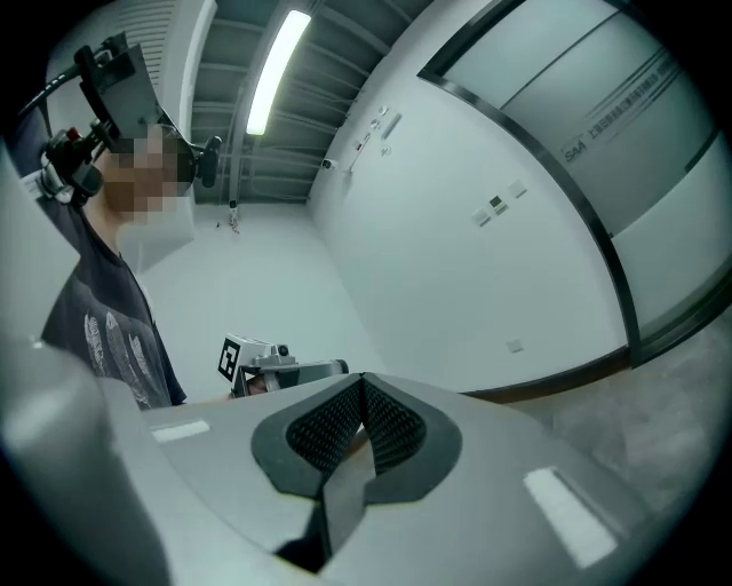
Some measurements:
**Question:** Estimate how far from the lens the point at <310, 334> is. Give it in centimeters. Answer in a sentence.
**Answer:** In camera coordinates, the point at <310, 334> has a depth of 172.4 cm.

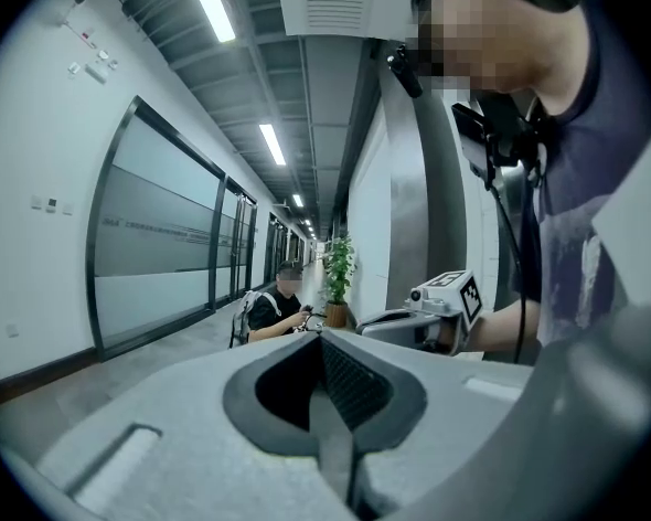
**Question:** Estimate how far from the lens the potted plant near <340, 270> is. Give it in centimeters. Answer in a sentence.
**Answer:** In camera coordinates, the potted plant near <340, 270> has a depth of 269.8 cm.

